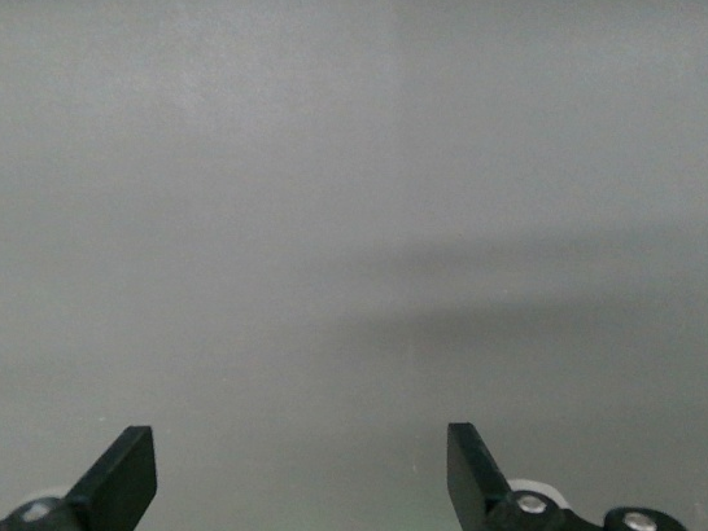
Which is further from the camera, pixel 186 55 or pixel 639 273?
pixel 639 273

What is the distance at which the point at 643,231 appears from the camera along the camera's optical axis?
0.56 m

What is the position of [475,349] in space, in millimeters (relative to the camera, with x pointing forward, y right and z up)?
(586, 140, -97)

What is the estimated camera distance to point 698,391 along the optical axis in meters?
0.61

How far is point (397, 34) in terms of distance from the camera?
1.653 ft

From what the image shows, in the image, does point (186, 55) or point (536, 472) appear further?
point (536, 472)

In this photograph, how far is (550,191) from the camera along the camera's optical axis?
1.790 feet

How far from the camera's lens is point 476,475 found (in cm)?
12.0

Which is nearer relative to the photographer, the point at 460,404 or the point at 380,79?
the point at 380,79

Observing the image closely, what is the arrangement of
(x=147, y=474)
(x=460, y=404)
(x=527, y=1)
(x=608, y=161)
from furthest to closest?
(x=460, y=404) → (x=608, y=161) → (x=527, y=1) → (x=147, y=474)

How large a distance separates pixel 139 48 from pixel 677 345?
2.219ft

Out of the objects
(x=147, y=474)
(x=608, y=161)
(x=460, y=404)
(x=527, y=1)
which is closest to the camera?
(x=147, y=474)

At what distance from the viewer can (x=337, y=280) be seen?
22.14 inches

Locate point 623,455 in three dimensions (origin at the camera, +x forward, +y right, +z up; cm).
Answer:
(62.5, 33.0, -23.4)

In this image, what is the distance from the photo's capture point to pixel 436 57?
0.51 m

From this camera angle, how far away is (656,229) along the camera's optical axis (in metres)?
0.56

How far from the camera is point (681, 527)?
9.8 centimetres

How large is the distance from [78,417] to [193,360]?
0.17 metres

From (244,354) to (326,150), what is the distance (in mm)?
250

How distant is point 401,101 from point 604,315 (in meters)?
0.33

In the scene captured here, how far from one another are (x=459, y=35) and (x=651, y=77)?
202 mm

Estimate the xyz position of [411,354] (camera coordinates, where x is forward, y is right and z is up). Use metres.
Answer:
(0.586, 0.066, -0.103)

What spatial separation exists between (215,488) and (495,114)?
552 mm
